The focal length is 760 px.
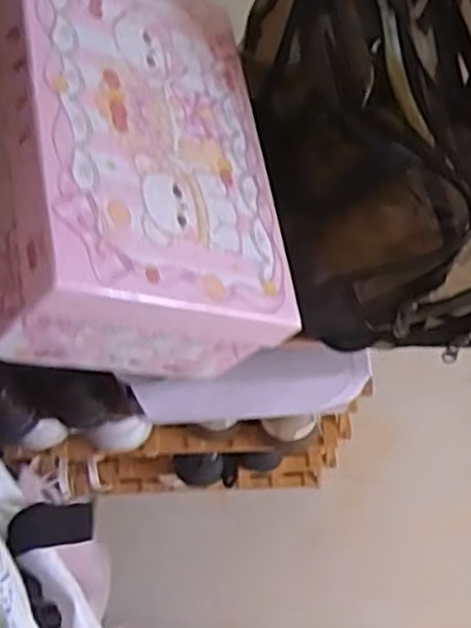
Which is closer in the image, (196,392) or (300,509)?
(196,392)

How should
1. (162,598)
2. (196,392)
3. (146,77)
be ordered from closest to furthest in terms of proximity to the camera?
(146,77), (196,392), (162,598)

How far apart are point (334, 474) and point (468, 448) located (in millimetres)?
257

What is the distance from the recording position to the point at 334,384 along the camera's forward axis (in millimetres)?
693

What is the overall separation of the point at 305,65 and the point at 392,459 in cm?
93.7

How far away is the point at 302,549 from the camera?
4.378 ft

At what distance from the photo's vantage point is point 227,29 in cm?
60.9

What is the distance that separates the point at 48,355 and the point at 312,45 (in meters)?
0.306

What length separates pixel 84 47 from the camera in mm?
502

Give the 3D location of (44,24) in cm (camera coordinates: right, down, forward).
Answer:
(-11.7, -17.9, 48.8)

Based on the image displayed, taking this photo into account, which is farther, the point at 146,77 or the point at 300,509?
the point at 300,509

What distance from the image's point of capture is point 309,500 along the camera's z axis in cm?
135.8

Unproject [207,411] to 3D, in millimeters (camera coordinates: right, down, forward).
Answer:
(-25, 94, 730)

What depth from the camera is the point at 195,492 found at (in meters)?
1.370

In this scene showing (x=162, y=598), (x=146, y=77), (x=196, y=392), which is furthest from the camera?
(x=162, y=598)

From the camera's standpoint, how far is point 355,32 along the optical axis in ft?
1.762

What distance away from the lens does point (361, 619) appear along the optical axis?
1291 mm

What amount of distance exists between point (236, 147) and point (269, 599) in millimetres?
982

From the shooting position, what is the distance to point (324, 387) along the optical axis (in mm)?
696

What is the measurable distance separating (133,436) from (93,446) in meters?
0.052

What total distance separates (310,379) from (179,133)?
0.271 meters

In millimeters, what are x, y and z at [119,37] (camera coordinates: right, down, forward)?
(-77, -186, 526)
